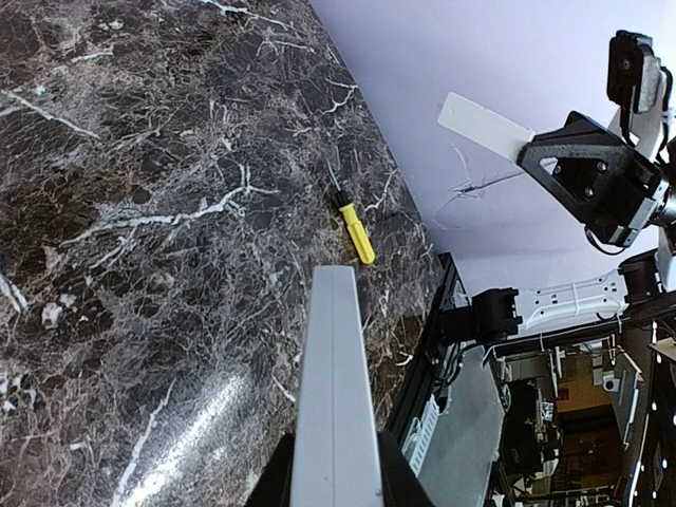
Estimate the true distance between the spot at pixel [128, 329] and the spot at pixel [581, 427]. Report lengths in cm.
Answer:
515.0cm
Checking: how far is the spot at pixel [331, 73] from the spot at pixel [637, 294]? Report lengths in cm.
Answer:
61.0cm
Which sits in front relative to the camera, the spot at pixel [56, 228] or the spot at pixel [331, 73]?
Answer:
the spot at pixel [56, 228]
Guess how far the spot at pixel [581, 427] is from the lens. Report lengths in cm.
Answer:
348.5cm
